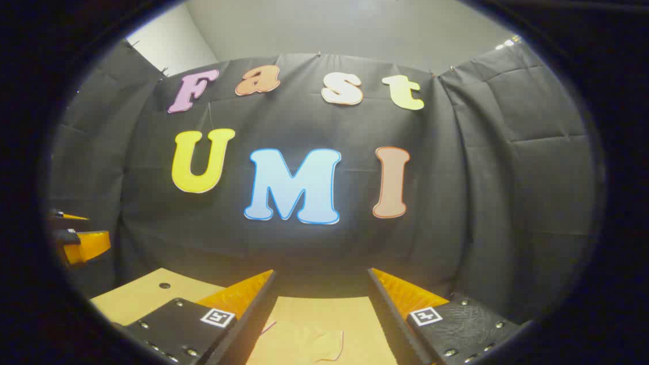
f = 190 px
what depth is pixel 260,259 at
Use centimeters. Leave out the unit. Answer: 60.3
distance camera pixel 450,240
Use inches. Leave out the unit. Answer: 24.1
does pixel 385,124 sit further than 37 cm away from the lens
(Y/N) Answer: Y
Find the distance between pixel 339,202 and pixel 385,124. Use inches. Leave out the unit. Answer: 17.7
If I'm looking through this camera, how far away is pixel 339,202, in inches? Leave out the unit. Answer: 26.0
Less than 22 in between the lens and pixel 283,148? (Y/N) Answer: N
